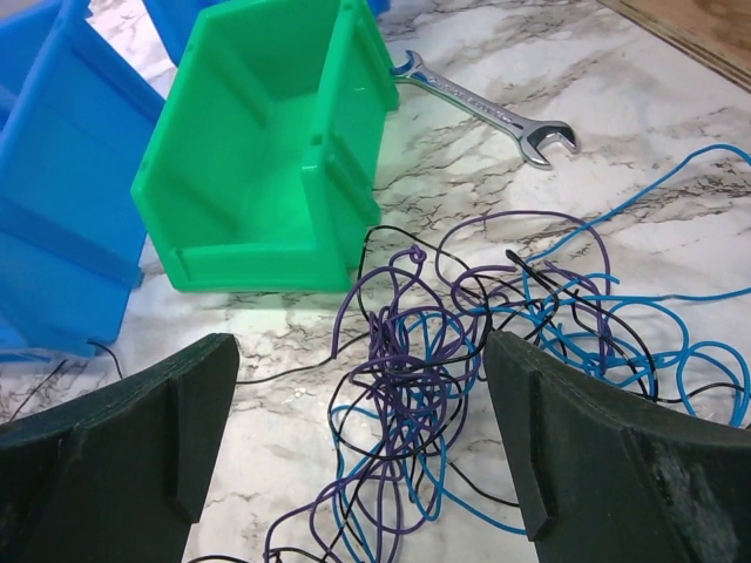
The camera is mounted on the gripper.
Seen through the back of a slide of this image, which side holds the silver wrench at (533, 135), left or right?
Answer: Left
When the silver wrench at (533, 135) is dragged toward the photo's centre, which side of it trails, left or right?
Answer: Right
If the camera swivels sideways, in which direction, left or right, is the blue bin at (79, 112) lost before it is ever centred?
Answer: Right
